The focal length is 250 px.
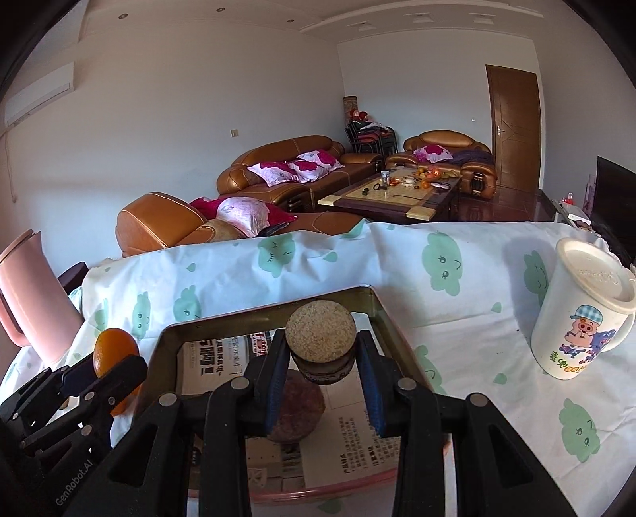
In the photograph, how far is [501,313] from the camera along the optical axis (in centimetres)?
19.5

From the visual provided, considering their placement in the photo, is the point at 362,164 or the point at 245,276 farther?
the point at 362,164

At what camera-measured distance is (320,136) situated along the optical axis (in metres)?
3.183

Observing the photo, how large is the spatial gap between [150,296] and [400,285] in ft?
1.011

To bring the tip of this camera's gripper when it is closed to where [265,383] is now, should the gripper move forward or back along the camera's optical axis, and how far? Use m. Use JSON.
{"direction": "back", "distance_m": 0.050}

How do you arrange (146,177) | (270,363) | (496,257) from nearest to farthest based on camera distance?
(270,363)
(496,257)
(146,177)

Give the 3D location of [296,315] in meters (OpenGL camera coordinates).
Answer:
(-0.011, -0.020, -0.115)

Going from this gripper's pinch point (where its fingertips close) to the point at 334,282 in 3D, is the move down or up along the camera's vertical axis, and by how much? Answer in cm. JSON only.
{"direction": "up", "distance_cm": 2.8}

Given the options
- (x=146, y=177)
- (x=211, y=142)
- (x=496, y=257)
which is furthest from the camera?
(x=211, y=142)

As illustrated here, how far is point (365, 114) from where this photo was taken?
3.502 meters

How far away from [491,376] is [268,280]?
0.228 metres

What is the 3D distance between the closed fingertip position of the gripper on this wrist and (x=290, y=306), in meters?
0.082

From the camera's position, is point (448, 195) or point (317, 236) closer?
point (317, 236)

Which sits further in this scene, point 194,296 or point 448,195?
point 448,195

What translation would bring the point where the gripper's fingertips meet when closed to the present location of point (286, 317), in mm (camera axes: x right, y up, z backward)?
(-32, -2, -85)

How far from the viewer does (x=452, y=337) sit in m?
0.193

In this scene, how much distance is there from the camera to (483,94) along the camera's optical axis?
93.13 inches

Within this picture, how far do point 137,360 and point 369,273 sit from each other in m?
0.205

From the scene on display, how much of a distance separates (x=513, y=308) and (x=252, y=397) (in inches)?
9.85

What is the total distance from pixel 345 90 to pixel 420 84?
1.430 metres

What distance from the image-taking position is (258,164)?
2.255m

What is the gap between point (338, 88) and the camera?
11.372ft

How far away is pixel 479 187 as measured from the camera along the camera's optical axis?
2.430 m

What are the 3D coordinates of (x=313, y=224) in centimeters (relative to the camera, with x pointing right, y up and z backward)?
(-4.6, 28.9, -142.0)

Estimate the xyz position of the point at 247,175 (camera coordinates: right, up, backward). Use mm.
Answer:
(-737, 999, -2251)

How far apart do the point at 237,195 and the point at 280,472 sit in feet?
7.488

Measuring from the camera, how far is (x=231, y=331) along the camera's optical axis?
0.213 metres
